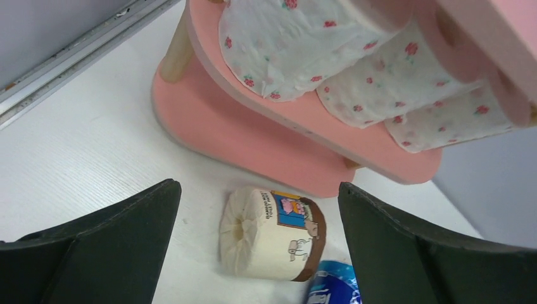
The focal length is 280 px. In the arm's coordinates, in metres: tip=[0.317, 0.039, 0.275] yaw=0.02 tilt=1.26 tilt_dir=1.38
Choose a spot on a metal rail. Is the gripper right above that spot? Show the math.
Metal rail: at (76, 57)
Spot straight below the gripper: (156, 218)
Gap right in the image ≈ -0.130 m
Gap up in the image ≈ 0.209 m
Image right, in the arm's axes = (cos(yaw), sin(yaw)) = (cos(0.02), sin(0.02)) = (1.000, 0.020)
Image up, in the arm's axes = (-sin(yaw), cos(yaw)) = (-0.020, 1.000)
Move = gap right · image right + gap up · image up = -0.130 · (1.000, 0.020) + 0.209 · (-0.020, 1.000) = (-0.134, 0.206) m
Goal = tip + move = (0.317, 0.039) + (-0.134, 0.206) = (0.183, 0.245) m
Length of the move = √((-0.134)² + 0.206²) = 0.246 m
Lined up (within 0.02 m)? 0.246 ≥ 0.02, so no
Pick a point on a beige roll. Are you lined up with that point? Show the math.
Beige roll: at (272, 234)
Spot straight below the gripper: (156, 218)
Gap right in the image ≈ 0.114 m
Gap up in the image ≈ -0.019 m
Image right, in the arm's axes = (cos(yaw), sin(yaw)) = (cos(0.02), sin(0.02)) = (1.000, 0.020)
Image up, in the arm's axes = (-sin(yaw), cos(yaw)) = (-0.020, 1.000)
Move = gap right · image right + gap up · image up = 0.114 · (1.000, 0.020) + (-0.019) · (-0.020, 1.000) = (0.114, -0.017) m
Goal = tip + move = (0.317, 0.039) + (0.114, -0.017) = (0.431, 0.022) m
Length of the move = √(0.114² + (-0.017)²) = 0.115 m
Lined up (within 0.02 m)? 0.115 ≥ 0.02, so no
